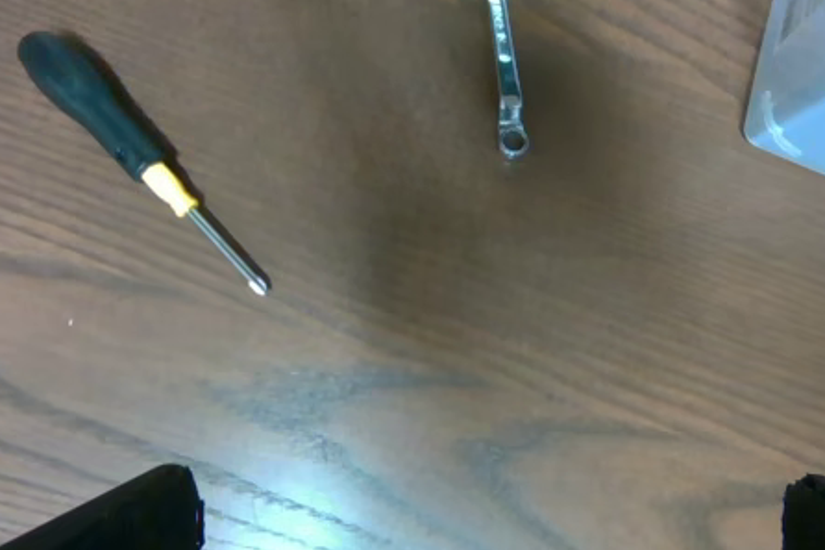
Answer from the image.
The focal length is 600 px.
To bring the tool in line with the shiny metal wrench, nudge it right.
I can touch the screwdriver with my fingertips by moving 7.1 in left, 1.5 in up and 7.9 in forward.
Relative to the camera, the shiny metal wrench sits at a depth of 11.9 in.
